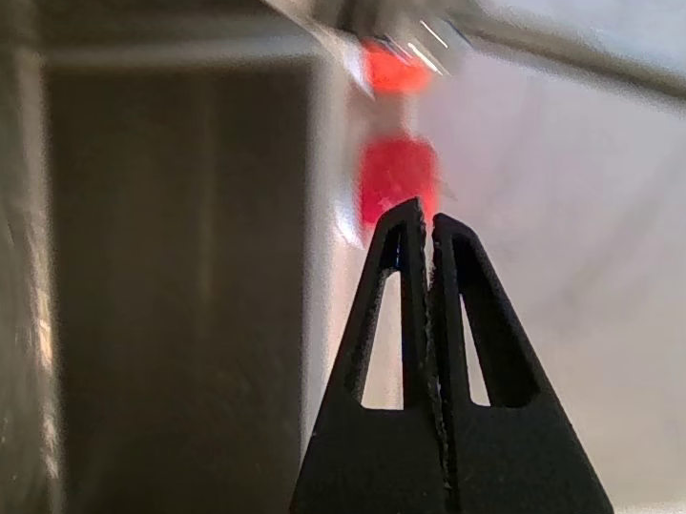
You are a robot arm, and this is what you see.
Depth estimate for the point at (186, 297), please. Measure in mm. 473 millimeters.
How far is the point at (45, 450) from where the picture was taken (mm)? 473 millimeters.
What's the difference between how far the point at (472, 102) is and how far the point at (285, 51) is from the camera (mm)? 129 millimeters.
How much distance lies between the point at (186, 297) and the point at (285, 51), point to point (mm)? 196 millimeters.
